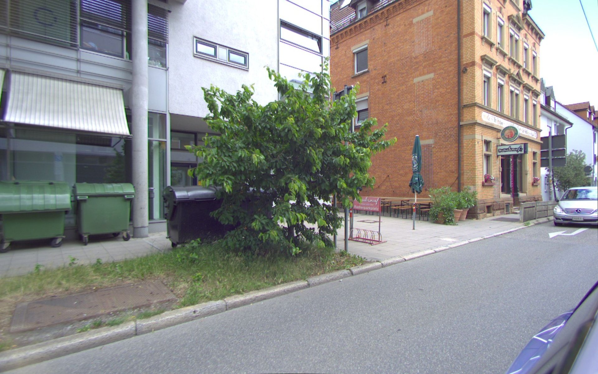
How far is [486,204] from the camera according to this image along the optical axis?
47.9 feet

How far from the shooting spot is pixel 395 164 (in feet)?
57.6

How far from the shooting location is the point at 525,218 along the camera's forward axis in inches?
513

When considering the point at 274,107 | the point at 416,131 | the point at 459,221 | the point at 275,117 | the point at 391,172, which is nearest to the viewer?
the point at 274,107

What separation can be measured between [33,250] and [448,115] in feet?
53.8

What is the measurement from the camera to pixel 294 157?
5653mm

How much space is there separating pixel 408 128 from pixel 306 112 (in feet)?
42.9

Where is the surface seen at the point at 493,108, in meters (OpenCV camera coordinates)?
(9.87, -3.59, 15.35)

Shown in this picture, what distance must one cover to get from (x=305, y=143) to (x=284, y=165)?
528mm

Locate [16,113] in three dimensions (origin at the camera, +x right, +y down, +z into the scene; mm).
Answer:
(-5945, -1438, 6610)

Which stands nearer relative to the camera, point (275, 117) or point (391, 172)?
point (275, 117)

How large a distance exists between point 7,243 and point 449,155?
1643cm

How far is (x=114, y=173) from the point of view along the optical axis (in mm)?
13073

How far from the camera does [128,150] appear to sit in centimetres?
910

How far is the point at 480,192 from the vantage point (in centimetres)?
1437

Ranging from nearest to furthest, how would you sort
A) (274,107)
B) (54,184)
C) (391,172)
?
(274,107) < (54,184) < (391,172)

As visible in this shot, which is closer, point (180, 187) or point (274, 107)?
point (274, 107)

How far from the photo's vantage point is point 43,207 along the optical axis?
6.82 meters

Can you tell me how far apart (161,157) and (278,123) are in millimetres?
6121

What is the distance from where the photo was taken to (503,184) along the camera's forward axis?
1625cm

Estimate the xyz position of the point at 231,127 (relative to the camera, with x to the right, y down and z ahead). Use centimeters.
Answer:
(-104, -88, 511)

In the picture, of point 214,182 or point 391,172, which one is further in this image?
point 391,172

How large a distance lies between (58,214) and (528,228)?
576 inches
